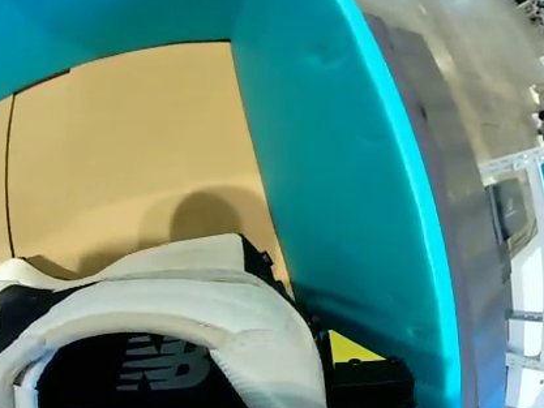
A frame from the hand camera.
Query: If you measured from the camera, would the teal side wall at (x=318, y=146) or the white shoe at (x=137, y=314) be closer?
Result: white shoe
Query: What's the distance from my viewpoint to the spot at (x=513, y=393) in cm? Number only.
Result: 119.6
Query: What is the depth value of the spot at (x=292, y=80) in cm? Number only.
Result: 12.7
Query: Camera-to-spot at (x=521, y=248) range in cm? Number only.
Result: 152.5
